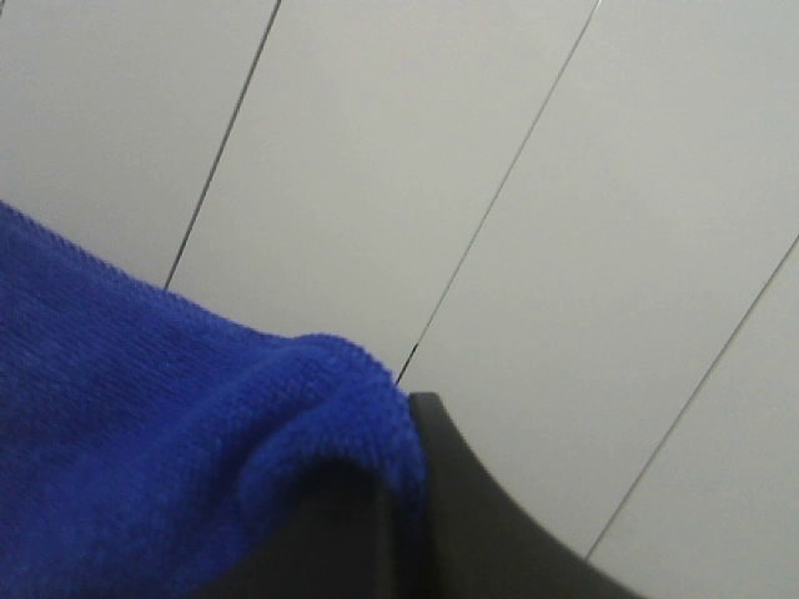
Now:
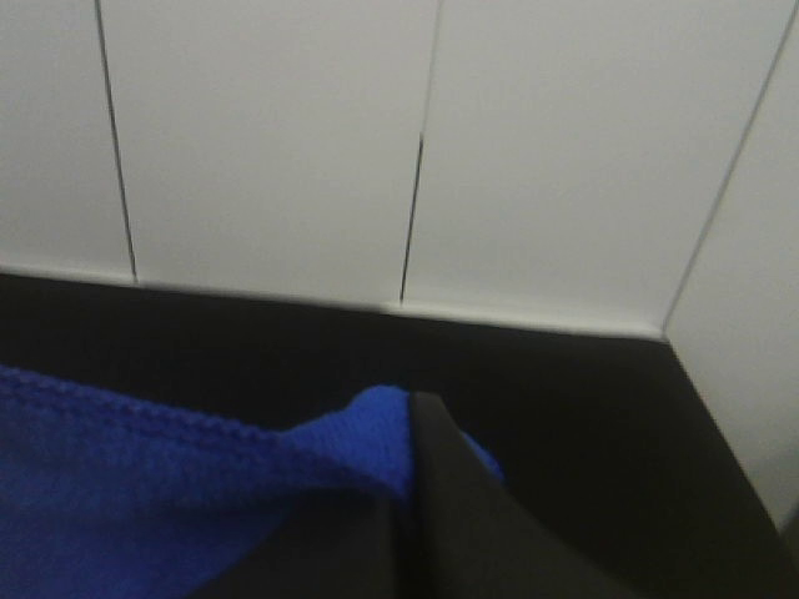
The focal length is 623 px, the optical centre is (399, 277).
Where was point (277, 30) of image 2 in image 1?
[346, 224]
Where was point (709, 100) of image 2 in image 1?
[624, 387]
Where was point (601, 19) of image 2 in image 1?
[566, 305]
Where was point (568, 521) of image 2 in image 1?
out of view
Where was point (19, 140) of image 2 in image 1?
[119, 220]
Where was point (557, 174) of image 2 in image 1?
[503, 396]
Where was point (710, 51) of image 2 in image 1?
[633, 355]
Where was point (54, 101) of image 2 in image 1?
[162, 206]
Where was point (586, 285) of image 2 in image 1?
hidden
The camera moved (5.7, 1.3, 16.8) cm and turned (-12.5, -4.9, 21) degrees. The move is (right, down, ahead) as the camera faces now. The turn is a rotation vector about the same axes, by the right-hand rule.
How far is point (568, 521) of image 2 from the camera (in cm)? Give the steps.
Same point in image 1: out of view, so can't triangulate
Depth by eye ≈ 48.1 cm
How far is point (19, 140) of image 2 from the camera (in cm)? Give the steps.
Same point in image 1: (119, 220)
Lens distortion: small
Corrected for the turn = (119, 220) rotated by (12.5, 4.9, -21) degrees = (147, 182)
Disparity in x = 147 - 19 = 128 px
Pixels from centre = 147 - 399 = -252 px
Depth = (focal length × move right - pixels from centre × move ahead) / disparity = (623 × 5.7 - (-252) × 16.8) / 128 = (3551.1 - (-4233.6)) / 128 = 7784.7 / 128 = 60.8 cm
